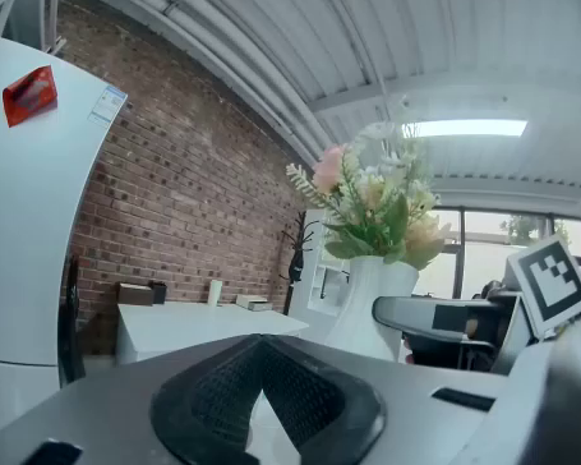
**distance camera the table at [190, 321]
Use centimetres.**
It's about 84.6 centimetres away.

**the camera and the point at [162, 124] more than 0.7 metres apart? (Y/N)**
Y.

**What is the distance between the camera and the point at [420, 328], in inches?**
Its depth is about 5.2 inches.

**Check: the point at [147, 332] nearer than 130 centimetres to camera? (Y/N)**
Y.

